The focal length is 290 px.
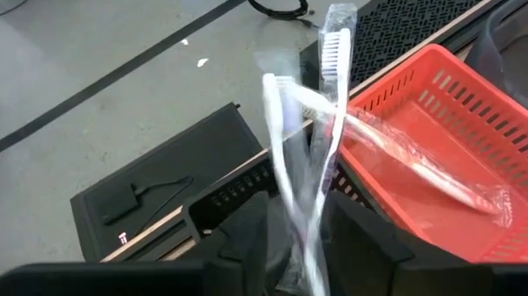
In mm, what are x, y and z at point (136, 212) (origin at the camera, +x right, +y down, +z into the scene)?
(-281, 145, 633)

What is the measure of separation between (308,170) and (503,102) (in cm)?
14.1

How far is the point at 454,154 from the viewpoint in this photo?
0.23m

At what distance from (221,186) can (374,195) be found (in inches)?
3.93

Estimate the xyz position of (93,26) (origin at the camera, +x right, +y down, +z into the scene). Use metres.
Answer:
(-0.952, -0.686, 1.608)

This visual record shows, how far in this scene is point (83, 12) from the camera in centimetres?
166.1

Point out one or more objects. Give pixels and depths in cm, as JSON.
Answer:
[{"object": "wrapped toothbrush", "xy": [294, 183], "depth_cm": 18.1}]

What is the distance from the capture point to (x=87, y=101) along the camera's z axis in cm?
141.0

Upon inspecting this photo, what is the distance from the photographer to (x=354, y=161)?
0.598ft

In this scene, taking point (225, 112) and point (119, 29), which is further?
point (119, 29)

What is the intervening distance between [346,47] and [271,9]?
53.09 inches

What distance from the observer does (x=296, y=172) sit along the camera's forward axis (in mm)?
181

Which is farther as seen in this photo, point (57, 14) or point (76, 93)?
point (57, 14)

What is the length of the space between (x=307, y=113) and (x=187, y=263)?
0.16 meters

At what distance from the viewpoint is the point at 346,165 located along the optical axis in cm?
18.5

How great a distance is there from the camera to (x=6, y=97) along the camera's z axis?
1.50 meters

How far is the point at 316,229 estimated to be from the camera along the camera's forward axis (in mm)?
177

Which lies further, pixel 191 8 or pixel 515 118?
pixel 191 8
